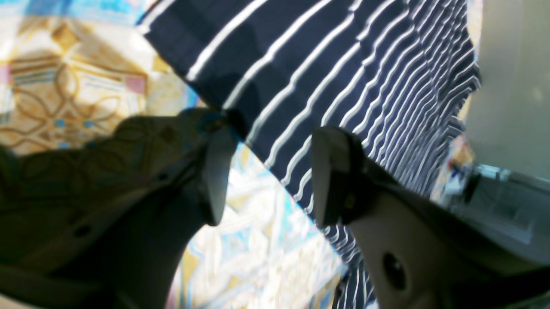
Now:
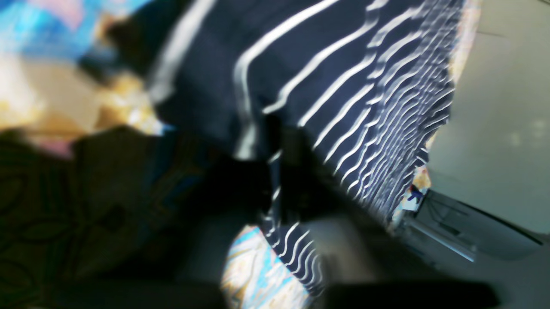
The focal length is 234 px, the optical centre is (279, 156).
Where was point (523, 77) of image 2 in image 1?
[546, 24]
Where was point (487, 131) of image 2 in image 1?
[520, 89]
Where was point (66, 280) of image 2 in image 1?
[143, 172]
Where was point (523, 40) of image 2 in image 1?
out of view
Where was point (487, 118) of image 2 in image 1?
[517, 74]
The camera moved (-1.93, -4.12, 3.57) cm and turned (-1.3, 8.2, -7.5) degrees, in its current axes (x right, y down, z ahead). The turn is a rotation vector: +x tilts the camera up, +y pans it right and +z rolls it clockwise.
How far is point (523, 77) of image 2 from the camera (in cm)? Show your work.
Match in image 1: (546, 24)
Lens distortion: too large to triangulate
Depth ~ 49.5 cm
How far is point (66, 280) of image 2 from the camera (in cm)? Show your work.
Match in image 1: (143, 172)
Lens distortion: small
With the camera's turn undone = (143, 172) rotated by (1.3, -8.2, 7.5) degrees = (93, 146)
Parallax in y = 146 - 280 = -134 px
Pixels from centre = 146 - 156 = -10 px
Depth = (focal length * move down - pixels from centre * move ahead) / parallax = (234 * (-4.12) - (-10) * 3.57) / (-134) = (-964.08 - (-35.7)) / (-134) = -928.38 / (-134) = 6.9 cm
